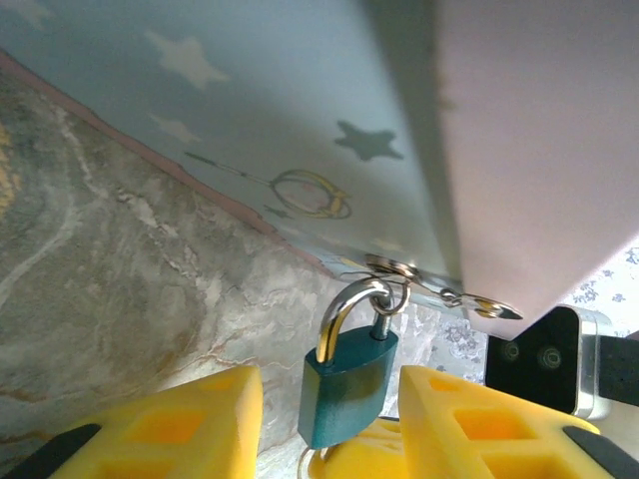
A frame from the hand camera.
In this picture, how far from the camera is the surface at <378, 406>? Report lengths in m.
Its depth is about 0.105m.
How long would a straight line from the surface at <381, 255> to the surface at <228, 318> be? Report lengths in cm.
About 4.8cm apart.
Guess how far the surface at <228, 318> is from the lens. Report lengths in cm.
It's about 11.0cm away.
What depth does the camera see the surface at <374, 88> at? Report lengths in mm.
Approximately 40mm.
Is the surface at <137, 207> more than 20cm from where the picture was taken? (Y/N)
N
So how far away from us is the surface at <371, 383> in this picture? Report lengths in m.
I'd estimate 0.098m.
